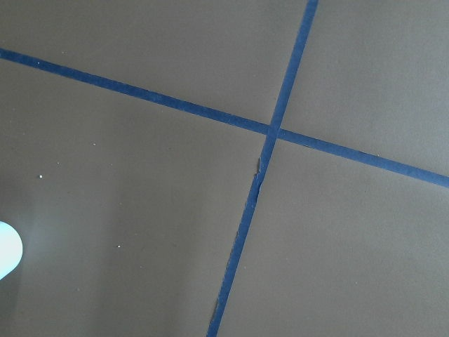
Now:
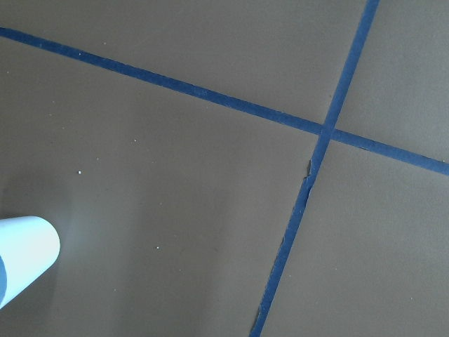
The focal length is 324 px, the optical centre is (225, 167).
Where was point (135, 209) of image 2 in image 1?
[95, 210]
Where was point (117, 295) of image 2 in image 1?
[80, 295]
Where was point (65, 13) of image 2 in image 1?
[24, 24]
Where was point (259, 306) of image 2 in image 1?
[217, 297]
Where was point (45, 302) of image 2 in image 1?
[9, 306]
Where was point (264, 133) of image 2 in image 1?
[216, 134]
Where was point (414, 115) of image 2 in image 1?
[351, 114]
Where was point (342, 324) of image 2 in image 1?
[294, 310]
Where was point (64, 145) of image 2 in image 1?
[25, 151]
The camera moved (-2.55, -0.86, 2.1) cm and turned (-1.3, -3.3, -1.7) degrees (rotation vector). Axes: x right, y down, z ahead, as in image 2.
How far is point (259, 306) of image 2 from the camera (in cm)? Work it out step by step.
Match in image 1: (217, 297)
Lens distortion: small
With the camera's turn undone = (217, 297) rotated by (1.3, 3.3, 1.7) degrees = (232, 289)
Parallax in x = 232 - 259 = -27 px
Pixels from centre = 232 - 225 = 7 px
Depth = (focal length · move right - pixels from centre · move ahead) / parallax = (324 · (-2.55) - 7 · 2.1) / (-27) = (-826.2 - 14.7) / (-27) = -840.9 / (-27) = 31.1 cm
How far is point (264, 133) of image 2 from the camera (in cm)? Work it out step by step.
Match in image 1: (216, 134)
Lens distortion: small
With the camera's turn undone = (216, 134) rotated by (1.3, 3.3, 1.7) degrees = (236, 127)
Parallax in x = 236 - 264 = -28 px
Pixels from centre = 236 - 225 = 11 px
Depth = (focal length · move right - pixels from centre · move ahead) / parallax = (324 · (-2.55) - 11 · 2.1) / (-28) = (-826.2 - 23.1) / (-28) = -849.3 / (-28) = 30.3 cm
